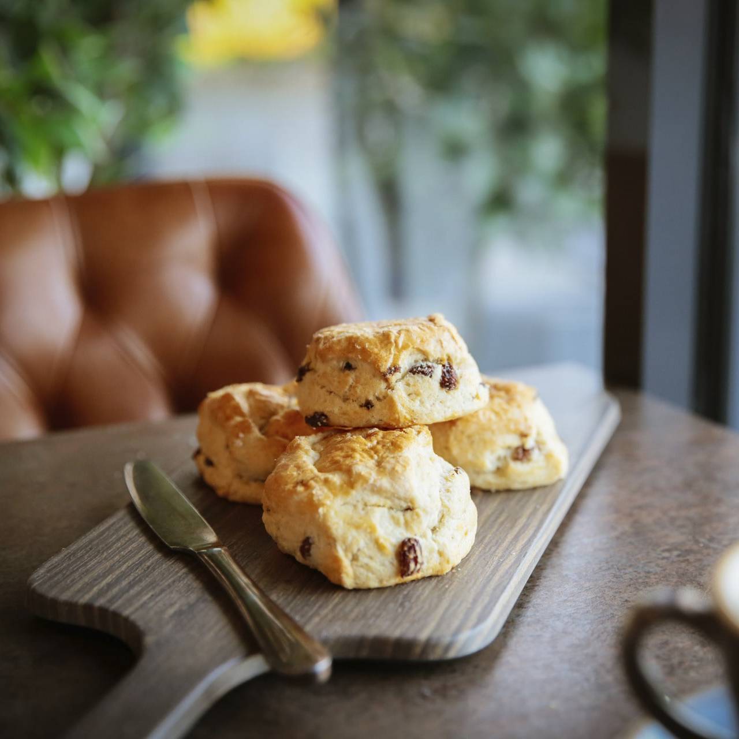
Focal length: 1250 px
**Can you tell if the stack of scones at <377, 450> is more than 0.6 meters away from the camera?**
No

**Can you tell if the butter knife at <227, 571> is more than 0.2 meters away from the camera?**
Yes

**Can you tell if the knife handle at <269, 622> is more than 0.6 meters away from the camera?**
No

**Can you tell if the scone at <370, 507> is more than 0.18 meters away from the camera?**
Yes

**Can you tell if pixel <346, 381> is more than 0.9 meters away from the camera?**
No

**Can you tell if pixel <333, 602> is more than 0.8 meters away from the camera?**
No

